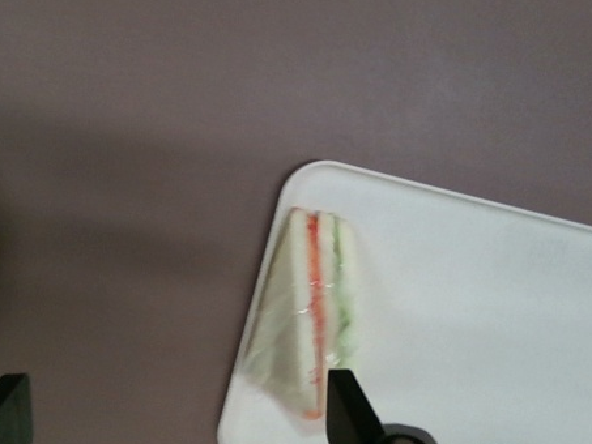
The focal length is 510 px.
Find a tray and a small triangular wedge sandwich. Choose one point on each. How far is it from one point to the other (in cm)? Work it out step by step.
Tray: at (510, 321), depth ≈ 40.6 cm
Small triangular wedge sandwich: at (301, 338), depth ≈ 40.4 cm
Difference across the image ≈ 16.9 cm
Depth difference = 40.6 - 40.4 = 0.2 cm
Distance = sqrt(difference across the image^2 + depth difference^2) = sqrt(16.9^2 + 0.2^2) = 16.9 cm
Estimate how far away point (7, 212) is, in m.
0.391
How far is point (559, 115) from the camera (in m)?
0.378
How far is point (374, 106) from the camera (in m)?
0.377
